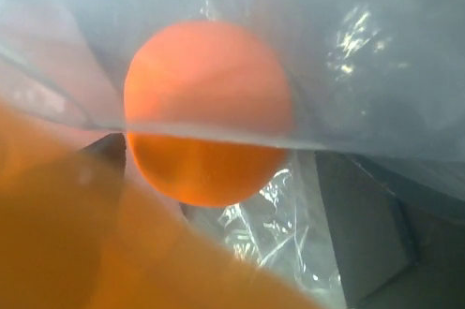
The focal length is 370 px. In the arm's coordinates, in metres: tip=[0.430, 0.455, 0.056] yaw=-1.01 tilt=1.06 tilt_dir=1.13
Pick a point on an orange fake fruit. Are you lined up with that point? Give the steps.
Orange fake fruit: at (205, 122)
Going straight down, the gripper lands at: (218, 144)
Gap right in the image ≈ 0.017 m (measured in the arm's xy plane; from this camera angle, the point appears left of the landing spot)
Gap up in the image ≈ 0.013 m
Image right, in the arm's axes = (cos(yaw), sin(yaw)) = (cos(-1.01), sin(-1.01)) = (0.532, -0.847)
Image up, in the arm's axes = (-sin(yaw), cos(yaw)) = (0.847, 0.532)
Move = gap right × image right + gap up × image up = 0.017 × (0.532, -0.847) + 0.013 × (0.847, 0.532) = (0.020, -0.007) m
Target = tip + move = (0.430, 0.455) + (0.020, -0.007) = (0.450, 0.448) m
Length of the move = √(0.020² + (-0.007)²) = 0.021 m
Lined up (within 0.02 m)? 0.021 ≥ 0.02, so no
